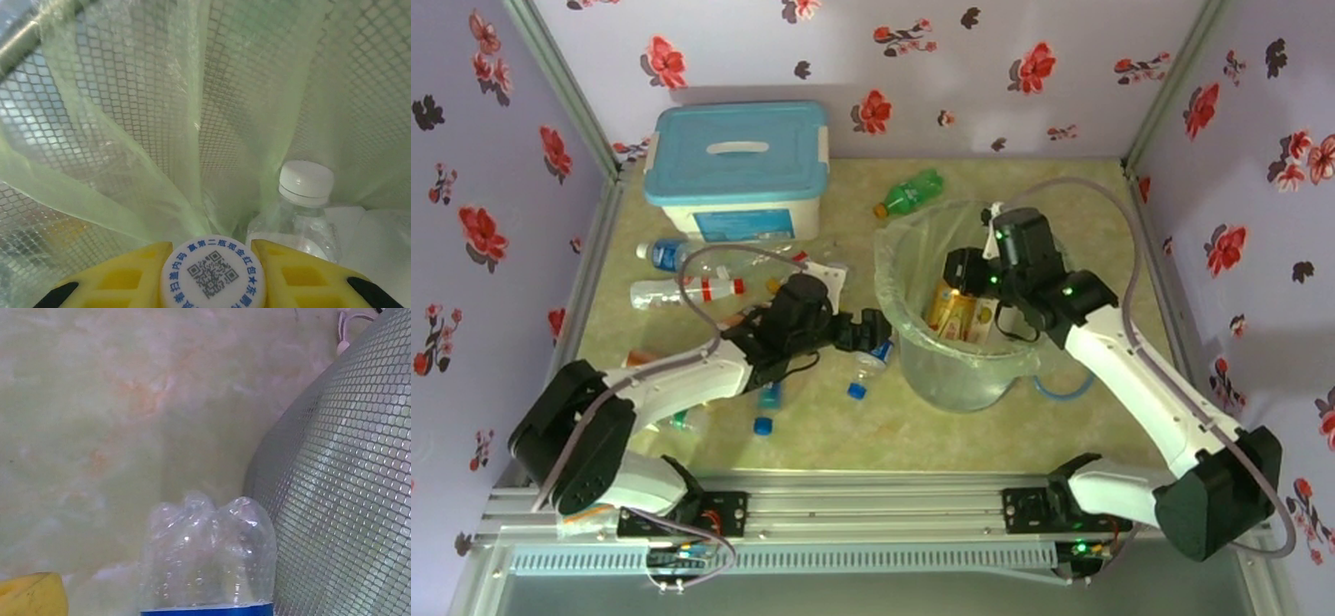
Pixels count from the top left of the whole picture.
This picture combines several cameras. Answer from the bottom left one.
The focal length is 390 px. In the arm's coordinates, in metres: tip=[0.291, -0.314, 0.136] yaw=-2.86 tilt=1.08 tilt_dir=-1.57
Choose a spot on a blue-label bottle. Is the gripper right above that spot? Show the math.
Blue-label bottle: pixel (208, 607)
Where the gripper would land: (176, 601)
Gap right in the picture ≈ 0.011 m
Gap up in the picture ≈ -0.002 m
Picture right, in the arm's axes = (cos(yaw), sin(yaw)) = (cos(-2.86), sin(-2.86)) = (-0.961, -0.278)
Picture up, in the arm's axes = (-sin(yaw), cos(yaw)) = (0.278, -0.961)
Move = gap right × picture right + gap up × picture up = 0.011 × (-0.961, -0.278) + (-0.002) × (0.278, -0.961) = (-0.011, -0.001) m
New position = tip + move = (0.291, -0.314) + (-0.011, -0.001) = (0.280, -0.315) m
Length of the move = √((-0.011)² + (-0.001)²) = 0.011 m
Lined up (within 0.02 m)? 0.011 < 0.02, so yes
